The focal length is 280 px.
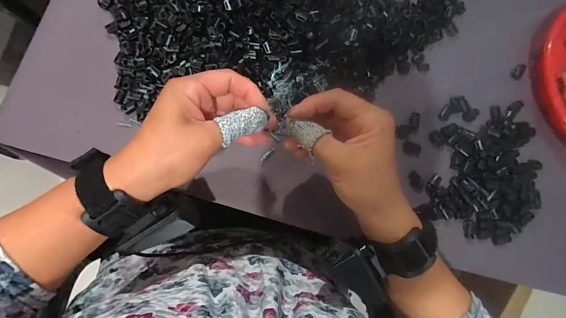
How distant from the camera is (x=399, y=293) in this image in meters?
0.255

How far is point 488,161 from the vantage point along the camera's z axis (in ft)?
1.119

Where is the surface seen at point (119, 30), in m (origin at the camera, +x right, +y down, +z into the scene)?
(-0.193, -0.151, 0.326)

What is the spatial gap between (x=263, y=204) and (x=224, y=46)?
0.612ft

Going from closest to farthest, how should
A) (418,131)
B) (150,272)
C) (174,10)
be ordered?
(150,272), (174,10), (418,131)

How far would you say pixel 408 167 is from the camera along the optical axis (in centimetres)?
34.5

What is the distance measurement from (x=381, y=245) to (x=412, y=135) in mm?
169

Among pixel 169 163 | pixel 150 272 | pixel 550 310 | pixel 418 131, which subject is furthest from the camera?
pixel 550 310

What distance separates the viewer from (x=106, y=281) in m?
0.351

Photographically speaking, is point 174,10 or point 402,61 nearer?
point 174,10

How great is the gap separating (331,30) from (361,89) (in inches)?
3.05

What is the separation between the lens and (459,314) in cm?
23.5

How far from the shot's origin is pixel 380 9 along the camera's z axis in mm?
344

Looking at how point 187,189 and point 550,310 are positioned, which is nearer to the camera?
point 187,189

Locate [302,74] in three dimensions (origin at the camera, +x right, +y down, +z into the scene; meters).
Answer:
(0.023, -0.098, 0.321)

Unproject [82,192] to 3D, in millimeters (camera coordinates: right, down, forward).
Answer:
(-142, 23, 196)

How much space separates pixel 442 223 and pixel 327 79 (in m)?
0.224

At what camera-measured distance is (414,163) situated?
1.128ft

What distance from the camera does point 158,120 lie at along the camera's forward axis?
8.16 inches

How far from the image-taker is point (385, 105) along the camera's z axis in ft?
1.154

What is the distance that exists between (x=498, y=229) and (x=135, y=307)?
0.395m

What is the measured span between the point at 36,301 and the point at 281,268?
208 millimetres
